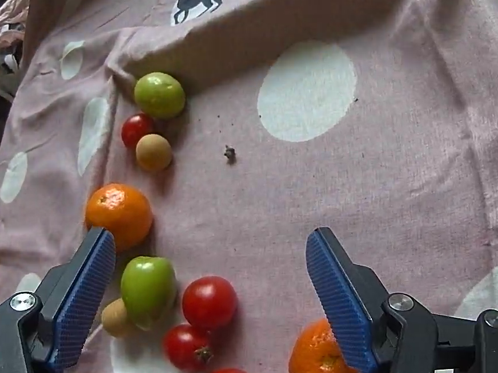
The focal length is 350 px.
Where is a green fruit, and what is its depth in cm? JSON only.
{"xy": [159, 93], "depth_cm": 25.5}
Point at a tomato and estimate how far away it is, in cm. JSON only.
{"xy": [210, 299], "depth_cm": 16.3}
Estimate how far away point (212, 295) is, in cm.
16.4
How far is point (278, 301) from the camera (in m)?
0.164
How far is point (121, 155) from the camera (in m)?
0.271
